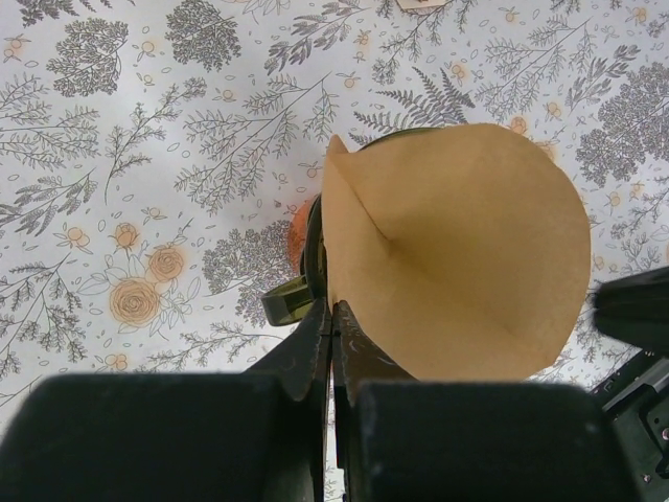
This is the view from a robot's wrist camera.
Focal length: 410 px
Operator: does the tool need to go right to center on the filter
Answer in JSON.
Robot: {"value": true}
